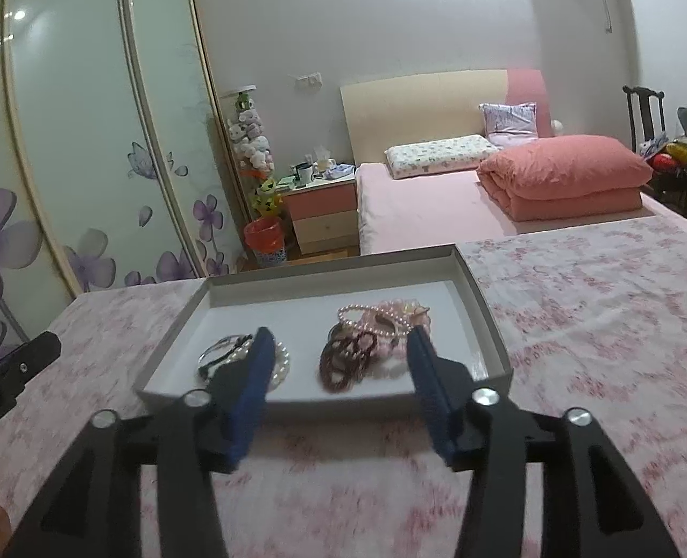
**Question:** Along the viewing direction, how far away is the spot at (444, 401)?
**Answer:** Around 8.1 cm

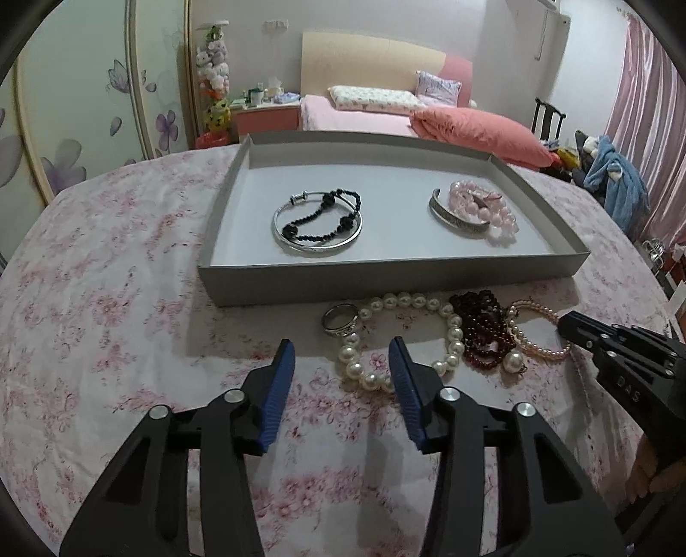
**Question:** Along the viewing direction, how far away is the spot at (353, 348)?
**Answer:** Around 13.2 cm

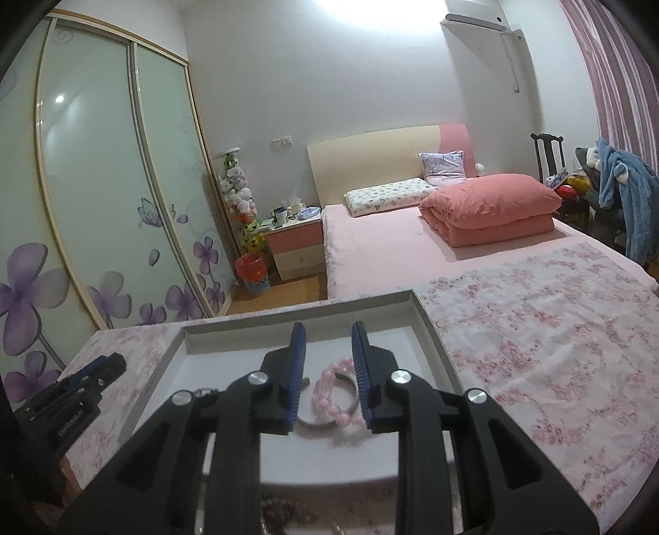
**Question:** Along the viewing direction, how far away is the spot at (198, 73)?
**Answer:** Around 159.0 cm

